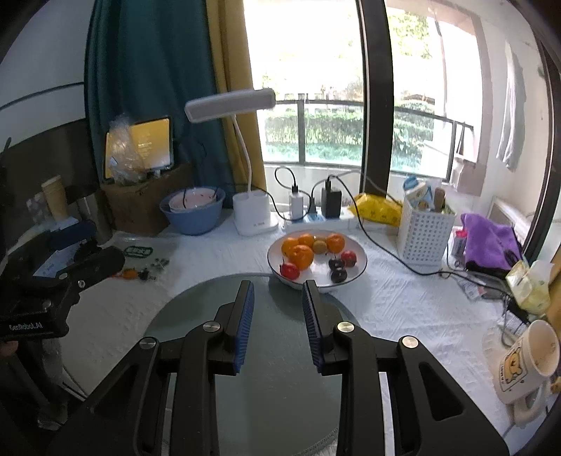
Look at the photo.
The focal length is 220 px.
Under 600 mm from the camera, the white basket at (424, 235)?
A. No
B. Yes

B

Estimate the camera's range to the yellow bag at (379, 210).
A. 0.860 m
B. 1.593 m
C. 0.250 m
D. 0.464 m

D

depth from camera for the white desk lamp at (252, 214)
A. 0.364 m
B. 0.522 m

B

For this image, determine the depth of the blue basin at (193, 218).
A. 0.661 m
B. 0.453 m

B

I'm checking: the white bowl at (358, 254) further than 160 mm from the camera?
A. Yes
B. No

A

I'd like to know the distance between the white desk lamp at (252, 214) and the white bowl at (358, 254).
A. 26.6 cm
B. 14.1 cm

A

